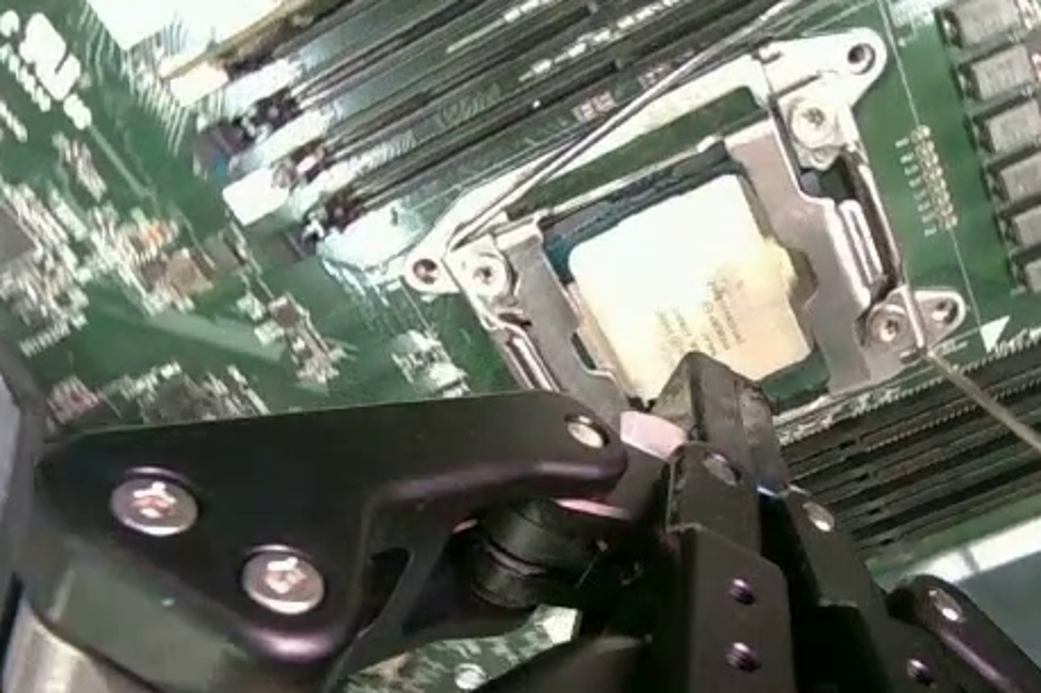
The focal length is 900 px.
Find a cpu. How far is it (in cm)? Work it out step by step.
Location: (687, 291)
Edge pixels: (591, 343), (789, 256)
Size in the image = sqrt((789 - 591)^2 + (343 - 256)^2) = 216 px
True size ≈ 4.4 cm
Distance from the camera = focal length * true size / size in the image = 900 * 4.4 / 216 = 18.3 cm
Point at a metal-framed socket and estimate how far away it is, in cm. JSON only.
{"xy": [833, 214], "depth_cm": 16.6}
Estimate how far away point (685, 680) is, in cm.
7.6
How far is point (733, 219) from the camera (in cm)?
17.4
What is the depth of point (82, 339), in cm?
19.3
